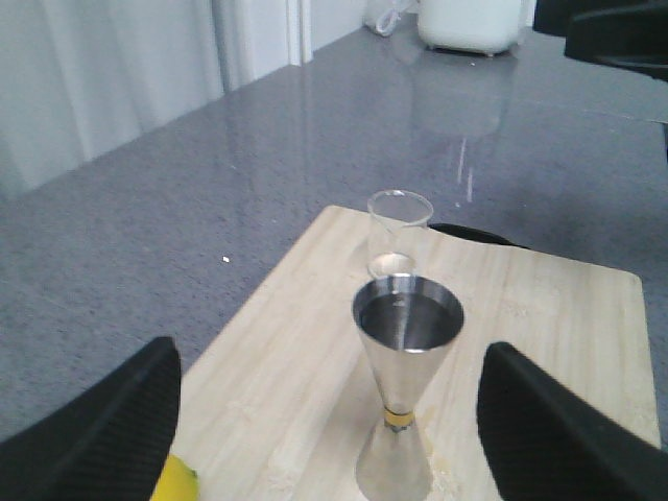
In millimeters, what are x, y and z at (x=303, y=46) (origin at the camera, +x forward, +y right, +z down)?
(983, -60, -348)

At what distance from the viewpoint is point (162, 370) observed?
10.1cm

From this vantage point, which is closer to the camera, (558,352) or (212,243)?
(558,352)

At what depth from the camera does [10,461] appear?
0.067 m

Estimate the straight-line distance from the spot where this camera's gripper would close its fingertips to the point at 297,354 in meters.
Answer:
0.239

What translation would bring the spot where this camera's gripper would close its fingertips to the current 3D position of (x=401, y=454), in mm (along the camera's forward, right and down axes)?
(154, 35, 84)

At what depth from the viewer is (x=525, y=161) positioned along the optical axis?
648mm

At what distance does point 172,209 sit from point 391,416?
369mm

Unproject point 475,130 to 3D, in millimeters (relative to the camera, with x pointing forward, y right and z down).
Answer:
(727, 198, -139)

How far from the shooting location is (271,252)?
475 mm

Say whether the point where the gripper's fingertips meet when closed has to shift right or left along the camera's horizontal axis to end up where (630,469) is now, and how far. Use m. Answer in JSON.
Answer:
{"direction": "right", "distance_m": 0.041}

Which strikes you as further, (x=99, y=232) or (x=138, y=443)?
(x=99, y=232)

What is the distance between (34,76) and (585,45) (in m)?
0.536

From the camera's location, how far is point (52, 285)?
1.421 feet

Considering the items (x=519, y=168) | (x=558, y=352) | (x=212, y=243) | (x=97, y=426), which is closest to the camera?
(x=97, y=426)

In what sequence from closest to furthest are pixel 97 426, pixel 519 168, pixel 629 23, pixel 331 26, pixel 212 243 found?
pixel 97 426 < pixel 629 23 < pixel 212 243 < pixel 519 168 < pixel 331 26

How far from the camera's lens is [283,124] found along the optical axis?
2.403 feet

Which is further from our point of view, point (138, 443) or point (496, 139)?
point (496, 139)

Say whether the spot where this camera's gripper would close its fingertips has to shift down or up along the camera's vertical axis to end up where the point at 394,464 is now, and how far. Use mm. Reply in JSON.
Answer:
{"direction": "down", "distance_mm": 90}

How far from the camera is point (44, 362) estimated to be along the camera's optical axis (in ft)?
1.193

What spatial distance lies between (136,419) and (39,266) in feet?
1.398

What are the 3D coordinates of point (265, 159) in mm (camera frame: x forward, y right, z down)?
(640, -86, -88)

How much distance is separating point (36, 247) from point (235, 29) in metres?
0.498

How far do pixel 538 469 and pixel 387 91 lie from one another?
81.7 cm

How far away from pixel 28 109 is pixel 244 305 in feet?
1.214

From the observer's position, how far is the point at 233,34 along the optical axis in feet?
2.704

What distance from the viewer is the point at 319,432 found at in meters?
0.301
